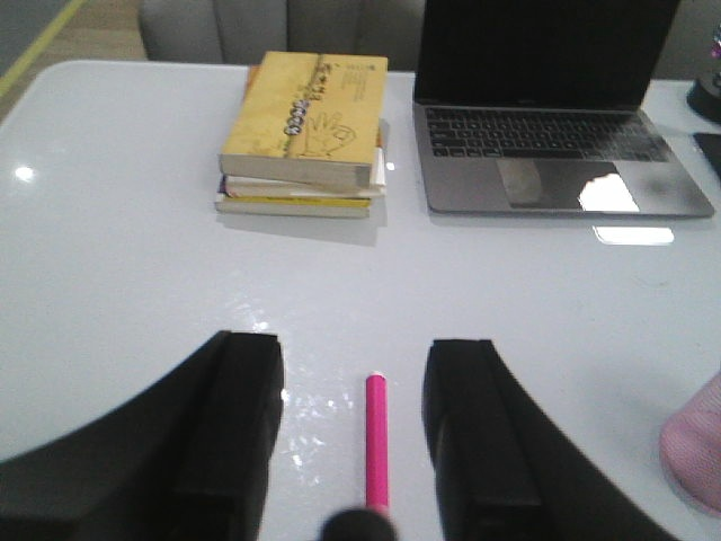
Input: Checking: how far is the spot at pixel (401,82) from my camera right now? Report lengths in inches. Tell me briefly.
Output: Somewhere near 29.8in.
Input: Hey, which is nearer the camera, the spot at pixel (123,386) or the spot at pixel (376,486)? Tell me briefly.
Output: The spot at pixel (376,486) is closer.
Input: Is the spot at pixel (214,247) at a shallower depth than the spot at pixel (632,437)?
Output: no
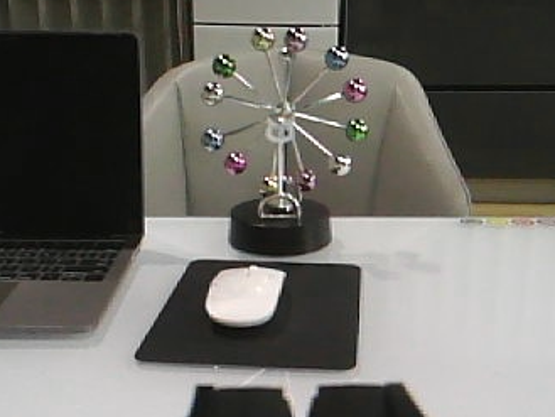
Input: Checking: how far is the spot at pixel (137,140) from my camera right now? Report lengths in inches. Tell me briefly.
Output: Somewhere near 32.7in.
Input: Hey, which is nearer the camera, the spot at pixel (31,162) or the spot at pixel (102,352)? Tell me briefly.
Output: The spot at pixel (102,352) is closer.
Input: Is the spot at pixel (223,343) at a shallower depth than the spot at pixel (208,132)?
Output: yes
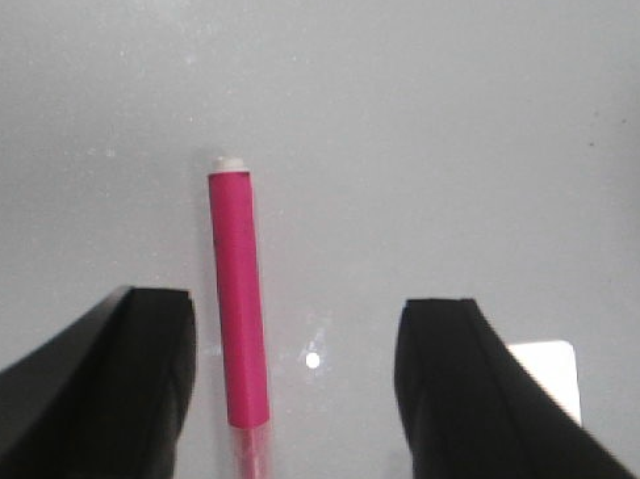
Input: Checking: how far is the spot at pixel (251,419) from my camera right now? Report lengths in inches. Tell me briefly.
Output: Somewhere near 9.4in.
